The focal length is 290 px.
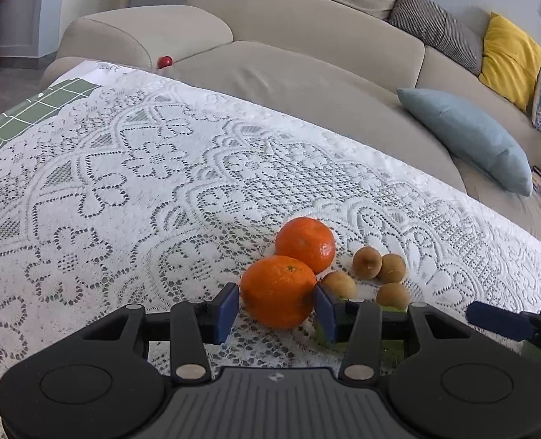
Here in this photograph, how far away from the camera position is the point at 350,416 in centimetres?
4.6

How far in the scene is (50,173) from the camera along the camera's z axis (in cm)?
20.6

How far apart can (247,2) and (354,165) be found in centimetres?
95.8

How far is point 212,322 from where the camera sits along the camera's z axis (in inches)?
3.98

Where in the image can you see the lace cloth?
(121,195)

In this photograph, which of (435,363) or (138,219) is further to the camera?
(138,219)

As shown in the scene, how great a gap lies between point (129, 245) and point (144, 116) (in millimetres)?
203

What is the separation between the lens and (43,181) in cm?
19.7

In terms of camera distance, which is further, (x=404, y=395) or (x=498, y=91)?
(x=498, y=91)

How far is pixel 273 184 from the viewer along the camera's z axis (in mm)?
286

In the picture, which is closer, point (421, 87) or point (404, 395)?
point (404, 395)

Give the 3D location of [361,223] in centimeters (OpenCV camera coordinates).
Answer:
(9.2, 0.4, 28.1)

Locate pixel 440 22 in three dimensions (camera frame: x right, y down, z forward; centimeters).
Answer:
(72.5, -85.2, 84.9)

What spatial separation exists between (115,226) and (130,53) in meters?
0.50

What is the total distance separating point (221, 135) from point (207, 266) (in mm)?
191

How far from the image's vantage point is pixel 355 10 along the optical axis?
89.0cm

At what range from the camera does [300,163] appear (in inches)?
13.07

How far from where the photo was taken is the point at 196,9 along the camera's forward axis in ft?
2.72
